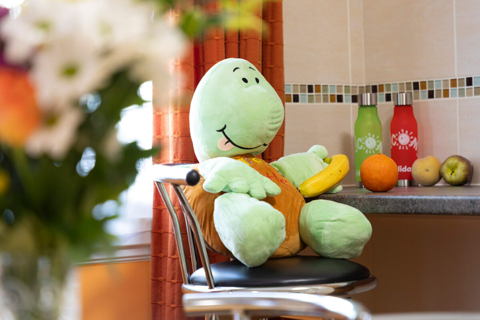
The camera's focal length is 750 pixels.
The depth at the red water bottle near (403, 138) is 180cm.
The length of the red water bottle near (403, 138) is about 23cm.
To grasp the green water bottle near (366, 131), the gripper must open about 6cm.
At full length, the green plush toy measures close to 41cm.
For the red water bottle near (403, 138), the width is 6cm.
The maximum extent of the green water bottle near (366, 131) is roughly 23cm.
Looking at the orange fruit and the green water bottle near (366, 131), what sits nearer the lens is the orange fruit.
